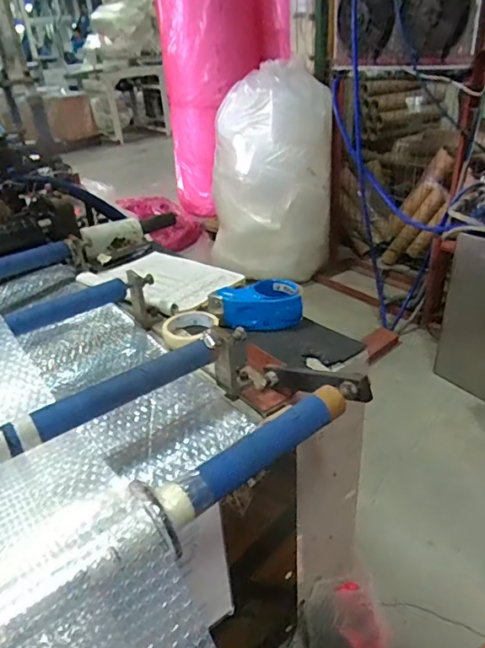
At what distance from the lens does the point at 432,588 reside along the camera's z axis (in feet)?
3.752

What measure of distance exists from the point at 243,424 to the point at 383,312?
1.877 meters

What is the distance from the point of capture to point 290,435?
485mm

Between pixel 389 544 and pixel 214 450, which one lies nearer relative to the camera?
pixel 214 450

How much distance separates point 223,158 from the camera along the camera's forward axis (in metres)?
2.432

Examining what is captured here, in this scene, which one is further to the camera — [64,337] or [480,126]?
[480,126]

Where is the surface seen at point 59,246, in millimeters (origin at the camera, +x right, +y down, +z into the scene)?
(-375, -157, 1007)

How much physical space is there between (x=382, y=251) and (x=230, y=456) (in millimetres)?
2515

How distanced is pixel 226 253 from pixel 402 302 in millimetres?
966

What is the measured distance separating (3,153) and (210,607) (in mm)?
1048

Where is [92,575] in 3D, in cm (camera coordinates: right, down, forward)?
(-11.7, 19.7, 36.9)

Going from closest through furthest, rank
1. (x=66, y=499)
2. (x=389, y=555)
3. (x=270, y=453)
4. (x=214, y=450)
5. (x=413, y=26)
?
(x=270, y=453), (x=66, y=499), (x=214, y=450), (x=389, y=555), (x=413, y=26)

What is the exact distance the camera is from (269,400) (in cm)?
66.8

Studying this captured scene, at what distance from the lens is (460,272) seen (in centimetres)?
155.6

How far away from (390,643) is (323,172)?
81.28 inches

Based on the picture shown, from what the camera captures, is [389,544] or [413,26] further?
[413,26]

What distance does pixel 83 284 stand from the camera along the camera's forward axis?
1.012 metres

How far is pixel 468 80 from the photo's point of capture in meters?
1.778

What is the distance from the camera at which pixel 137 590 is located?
380 millimetres

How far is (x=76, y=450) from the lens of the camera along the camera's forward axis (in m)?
0.586

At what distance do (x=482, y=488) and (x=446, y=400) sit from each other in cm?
42.2

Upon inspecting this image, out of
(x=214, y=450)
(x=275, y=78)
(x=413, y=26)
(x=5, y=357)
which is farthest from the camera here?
(x=275, y=78)

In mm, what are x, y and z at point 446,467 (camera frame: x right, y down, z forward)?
(633, 447, 1481)
